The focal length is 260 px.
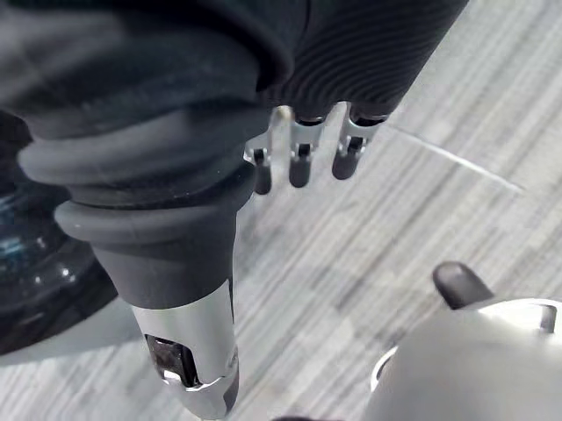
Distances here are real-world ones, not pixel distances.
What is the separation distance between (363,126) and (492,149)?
1.793ft

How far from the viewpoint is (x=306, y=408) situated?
0.543 metres

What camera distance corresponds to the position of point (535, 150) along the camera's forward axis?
490mm

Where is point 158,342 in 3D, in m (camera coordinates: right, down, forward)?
(-0.036, 0.038, 0.081)

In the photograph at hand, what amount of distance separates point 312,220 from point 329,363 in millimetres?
304

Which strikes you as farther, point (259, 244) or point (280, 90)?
point (259, 244)

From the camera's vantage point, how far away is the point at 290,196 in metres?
0.645

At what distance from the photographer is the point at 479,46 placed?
1.812 feet

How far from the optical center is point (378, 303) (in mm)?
539

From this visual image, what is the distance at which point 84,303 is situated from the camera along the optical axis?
18.12 inches

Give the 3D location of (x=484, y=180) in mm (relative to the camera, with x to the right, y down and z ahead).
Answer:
(403, -78, 512)

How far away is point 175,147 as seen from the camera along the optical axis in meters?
0.051

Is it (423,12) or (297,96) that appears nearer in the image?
(423,12)

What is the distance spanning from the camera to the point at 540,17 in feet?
1.701

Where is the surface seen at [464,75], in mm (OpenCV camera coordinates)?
(396, -305, 554)

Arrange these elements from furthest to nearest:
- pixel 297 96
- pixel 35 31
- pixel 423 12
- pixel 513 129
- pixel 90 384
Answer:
pixel 90 384, pixel 513 129, pixel 297 96, pixel 423 12, pixel 35 31

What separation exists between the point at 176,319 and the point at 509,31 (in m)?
0.811

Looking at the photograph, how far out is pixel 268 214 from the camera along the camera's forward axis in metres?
0.656

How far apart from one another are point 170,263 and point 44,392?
1.191m

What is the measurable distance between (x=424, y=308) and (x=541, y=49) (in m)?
0.567

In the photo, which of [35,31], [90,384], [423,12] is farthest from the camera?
[90,384]

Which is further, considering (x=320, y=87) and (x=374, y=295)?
(x=374, y=295)

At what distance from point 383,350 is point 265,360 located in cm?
25.0
